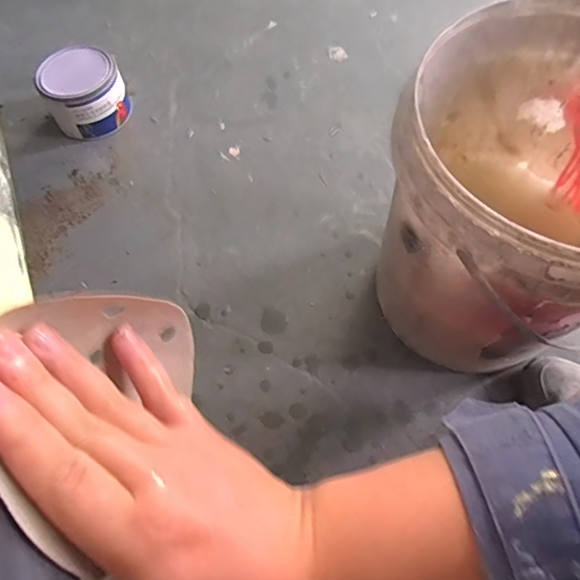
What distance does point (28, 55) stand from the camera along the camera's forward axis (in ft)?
3.22

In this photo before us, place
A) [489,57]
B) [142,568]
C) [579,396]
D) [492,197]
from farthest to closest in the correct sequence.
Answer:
[492,197] → [579,396] → [489,57] → [142,568]

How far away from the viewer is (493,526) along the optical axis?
199 mm

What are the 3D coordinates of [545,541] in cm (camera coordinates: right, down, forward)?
(9.9, 9.7, 19.3)

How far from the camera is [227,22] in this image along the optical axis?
1.00m

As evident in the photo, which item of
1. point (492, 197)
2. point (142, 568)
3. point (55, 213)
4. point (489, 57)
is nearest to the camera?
point (142, 568)

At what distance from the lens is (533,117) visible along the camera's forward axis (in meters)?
0.61

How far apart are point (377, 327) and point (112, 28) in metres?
0.81

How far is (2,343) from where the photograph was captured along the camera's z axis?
19.2 cm

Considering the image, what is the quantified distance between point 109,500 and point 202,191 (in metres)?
0.69

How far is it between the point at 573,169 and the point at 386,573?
1.936 ft

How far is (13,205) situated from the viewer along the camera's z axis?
25.2 centimetres

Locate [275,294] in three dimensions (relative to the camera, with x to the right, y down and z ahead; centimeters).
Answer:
(-2.2, 0.6, 74.3)

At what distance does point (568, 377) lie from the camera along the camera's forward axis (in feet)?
2.05

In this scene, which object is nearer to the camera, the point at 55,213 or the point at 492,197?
the point at 492,197

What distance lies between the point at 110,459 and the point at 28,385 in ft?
0.14

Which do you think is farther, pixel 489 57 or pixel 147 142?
pixel 147 142

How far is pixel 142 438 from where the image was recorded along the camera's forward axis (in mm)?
215

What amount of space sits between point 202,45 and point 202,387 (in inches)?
26.39

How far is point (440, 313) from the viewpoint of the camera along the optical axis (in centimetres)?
56.1

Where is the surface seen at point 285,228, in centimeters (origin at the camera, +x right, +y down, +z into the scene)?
(-0.7, -9.7, 78.7)

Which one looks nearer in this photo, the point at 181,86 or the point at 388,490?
the point at 388,490

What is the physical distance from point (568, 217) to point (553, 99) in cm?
15.7
